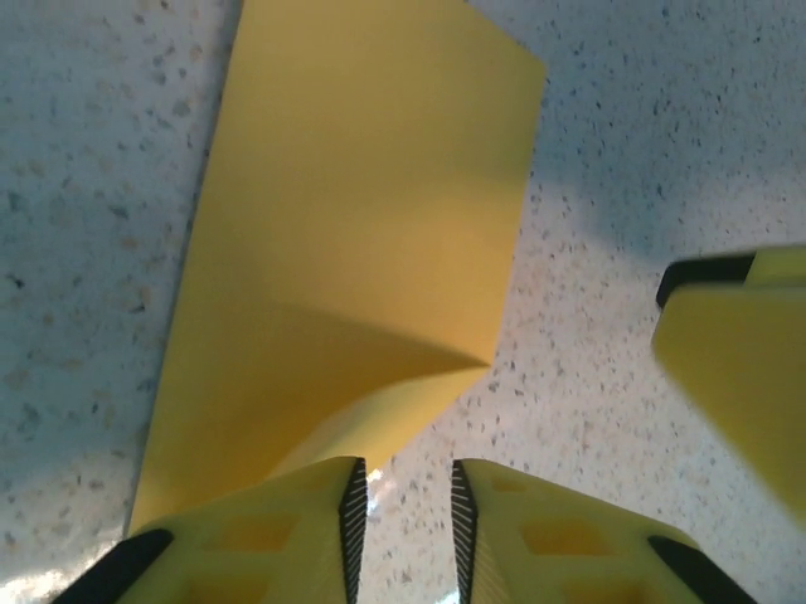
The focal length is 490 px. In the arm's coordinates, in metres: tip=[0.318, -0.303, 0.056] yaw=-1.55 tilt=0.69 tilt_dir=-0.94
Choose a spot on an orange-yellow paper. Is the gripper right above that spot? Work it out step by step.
Orange-yellow paper: at (343, 292)
Going straight down, the gripper lands at: (318, 417)
Gap right in the image ≈ 0.008 m
Gap up in the image ≈ 0.033 m
Image right, in the arm's axes = (cos(yaw), sin(yaw)) = (cos(-1.55), sin(-1.55)) = (0.021, -1.000)
Image up, in the arm's axes = (-sin(yaw), cos(yaw)) = (1.000, 0.021)
Move = gap right × image right + gap up × image up = 0.008 × (0.021, -1.000) + 0.033 × (1.000, 0.021) = (0.033, -0.007) m
New position = tip + move = (0.318, -0.303) + (0.033, -0.007) = (0.351, -0.310) m
Length of the move = √(0.033² + (-0.007)²) = 0.034 m
Lined up (within 0.02 m)? 0.034 ≥ 0.02, so no
